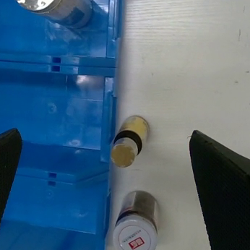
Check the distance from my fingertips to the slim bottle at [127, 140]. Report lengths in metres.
0.182m
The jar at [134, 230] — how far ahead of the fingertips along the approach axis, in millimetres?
27mm
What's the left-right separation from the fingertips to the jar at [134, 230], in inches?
1.2in right
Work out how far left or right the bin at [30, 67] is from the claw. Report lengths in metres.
0.105m left
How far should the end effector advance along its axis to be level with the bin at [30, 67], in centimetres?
18.3cm
